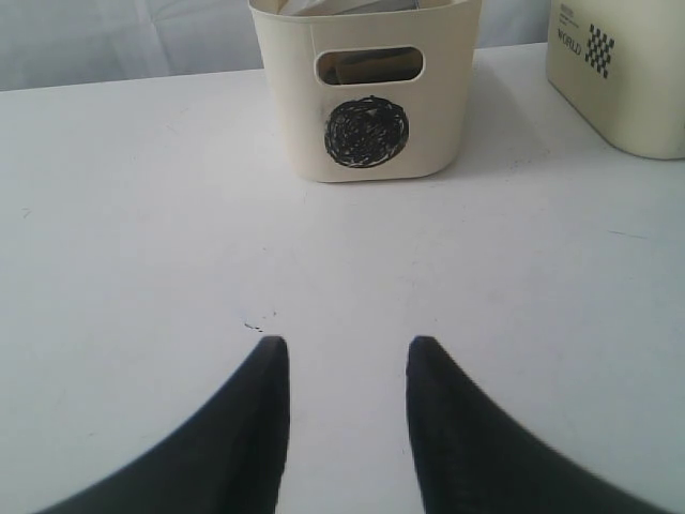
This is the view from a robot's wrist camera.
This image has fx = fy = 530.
(1) Is the triangle bin at column 621, row 74 at a distance of less than 100 mm from the tips of the gripper fingers? (Y/N)
Solution: N
(2) Is the circle bin at column 364, row 106 at a distance of less than 600 mm from the tips of the gripper fingers? (Y/N)
Solution: Y
